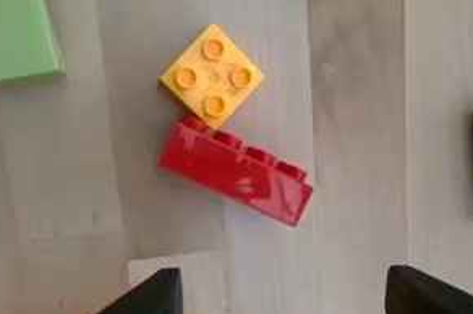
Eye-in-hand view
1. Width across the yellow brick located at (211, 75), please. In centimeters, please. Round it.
3 centimeters.
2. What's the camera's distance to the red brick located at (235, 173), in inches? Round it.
9 inches.
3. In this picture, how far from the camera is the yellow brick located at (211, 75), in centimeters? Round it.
22 centimeters.
